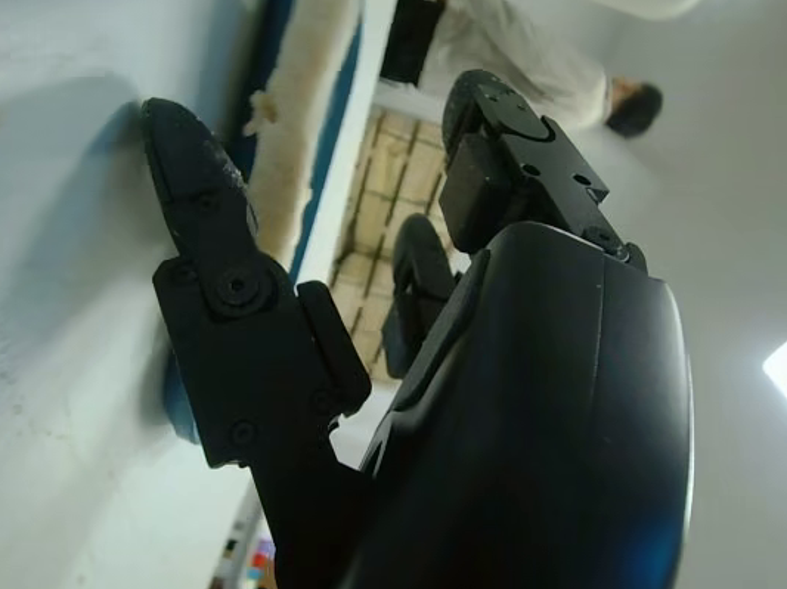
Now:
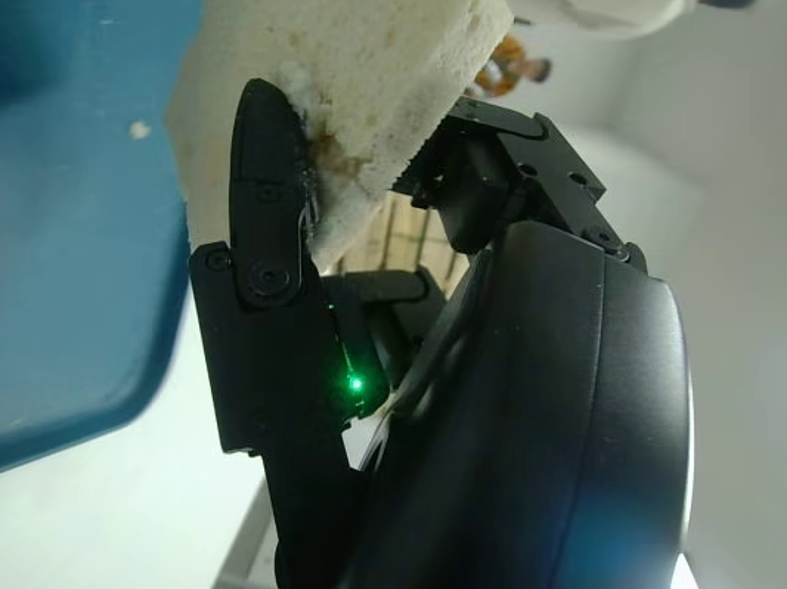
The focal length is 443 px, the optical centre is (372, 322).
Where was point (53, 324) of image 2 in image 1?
hidden
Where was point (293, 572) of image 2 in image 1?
on the gripper
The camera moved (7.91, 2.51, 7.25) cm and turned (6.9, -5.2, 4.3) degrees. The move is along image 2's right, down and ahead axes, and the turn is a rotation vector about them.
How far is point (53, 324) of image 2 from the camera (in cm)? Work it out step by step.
Match in image 1: hidden, so can't triangulate
Depth by eye ≈ 18.0 cm
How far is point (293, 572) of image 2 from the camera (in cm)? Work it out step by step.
Match in image 1: it moves with the camera, so can't triangulate
Depth by eye ≈ 6.5 cm
